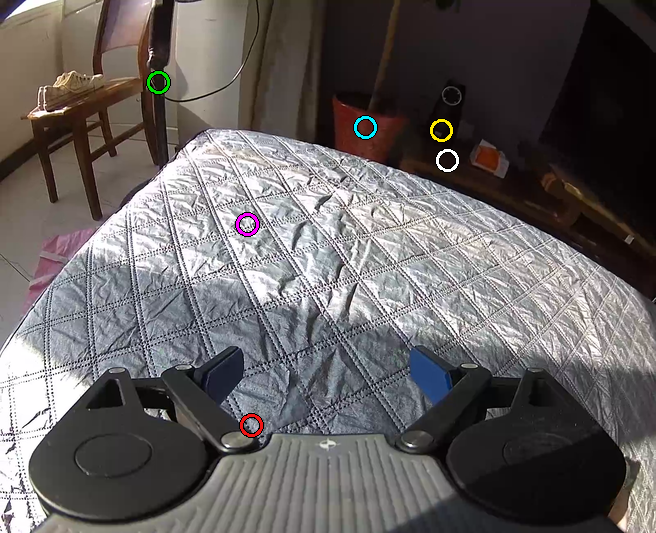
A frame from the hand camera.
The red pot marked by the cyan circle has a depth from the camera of 0.799 m.
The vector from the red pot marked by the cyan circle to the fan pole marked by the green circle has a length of 0.599 m.
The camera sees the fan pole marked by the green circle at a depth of 0.594 m.
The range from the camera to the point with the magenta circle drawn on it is 0.314 m.
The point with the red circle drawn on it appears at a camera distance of 0.184 m.
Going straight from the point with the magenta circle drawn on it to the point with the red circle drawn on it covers 0.206 m.
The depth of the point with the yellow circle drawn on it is 0.909 m.
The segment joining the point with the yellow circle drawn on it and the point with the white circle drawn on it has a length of 0.128 m.
